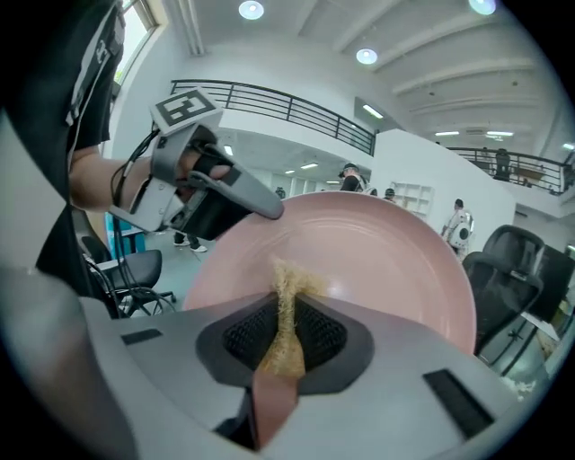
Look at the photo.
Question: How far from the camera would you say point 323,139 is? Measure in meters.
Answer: Its depth is about 3.159 m.

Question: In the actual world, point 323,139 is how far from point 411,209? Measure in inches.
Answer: Roughly 111.8 in in a straight line.

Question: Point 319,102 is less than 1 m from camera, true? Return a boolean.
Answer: false

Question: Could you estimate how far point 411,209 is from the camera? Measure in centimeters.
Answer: It's about 260.4 cm away.

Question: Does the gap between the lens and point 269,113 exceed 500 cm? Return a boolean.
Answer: false

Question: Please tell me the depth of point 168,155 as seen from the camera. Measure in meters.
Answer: I'd say 0.086 m.

